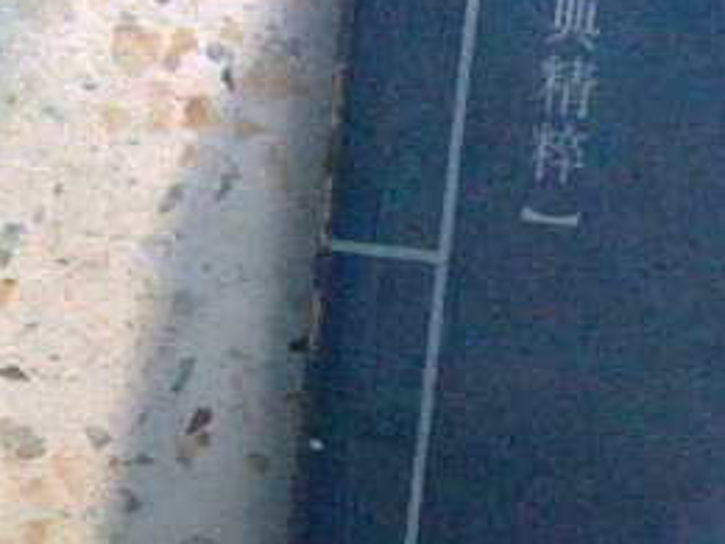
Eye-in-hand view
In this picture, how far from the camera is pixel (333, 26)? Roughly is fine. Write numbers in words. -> nine centimetres
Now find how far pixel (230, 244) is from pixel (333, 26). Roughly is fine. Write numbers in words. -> two centimetres
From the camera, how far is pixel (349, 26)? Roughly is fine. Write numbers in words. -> eight centimetres
